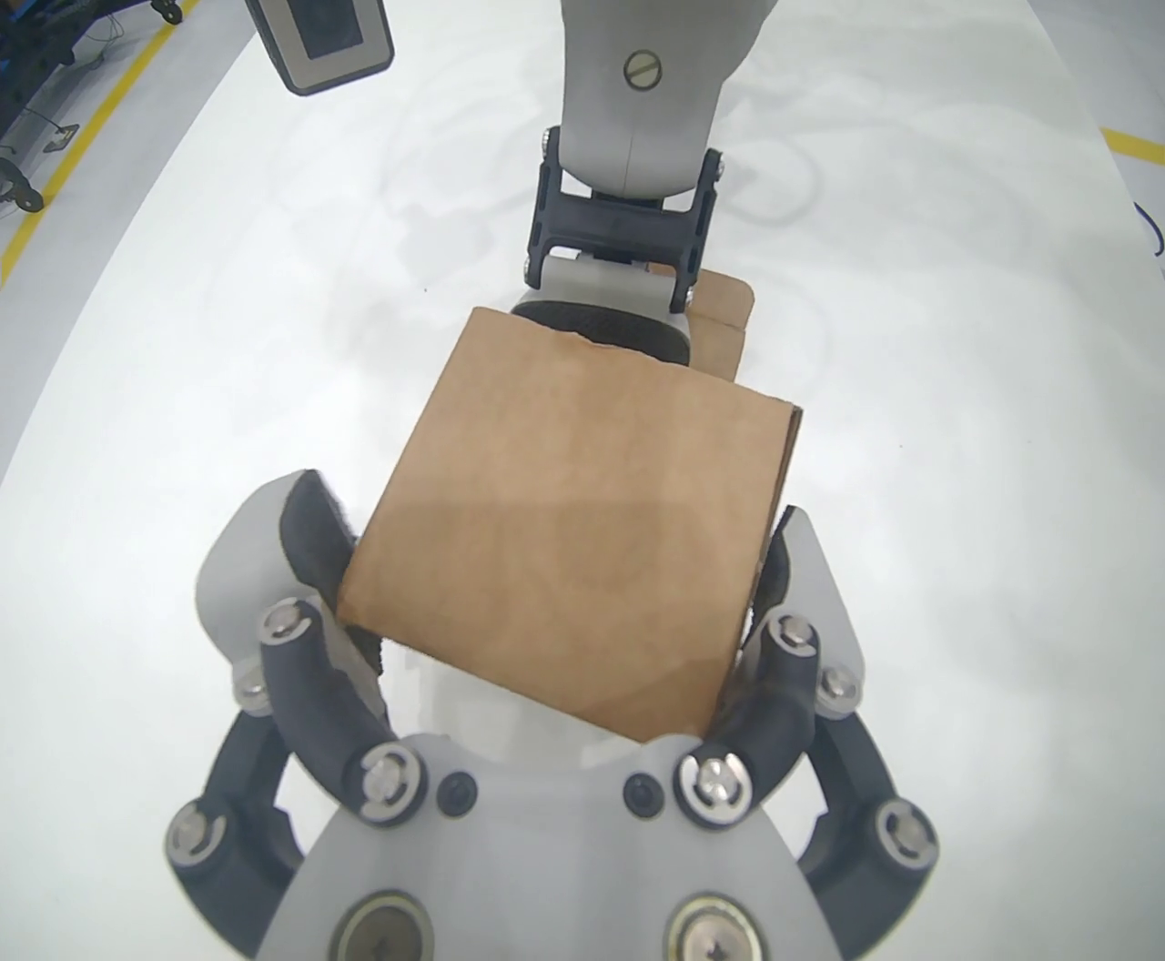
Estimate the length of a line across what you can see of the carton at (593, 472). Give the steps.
True size ≈ 8.2 cm
Edges: (426, 404), (768, 543)
Apparent size = sqrt((768 - 426)^2 + (543 - 404)^2) = 369 px
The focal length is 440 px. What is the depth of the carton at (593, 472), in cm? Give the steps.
Depth = focal length * true size / apparent size = 440 * 8.2 / 369 = 9.8 cm
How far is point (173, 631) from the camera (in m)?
0.16
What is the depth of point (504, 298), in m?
0.20
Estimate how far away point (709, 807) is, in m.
0.05
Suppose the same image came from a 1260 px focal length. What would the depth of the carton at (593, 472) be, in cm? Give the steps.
Depth = focal length * true size / apparent size = 1260 * 8.2 / 369 = 28.0 cm
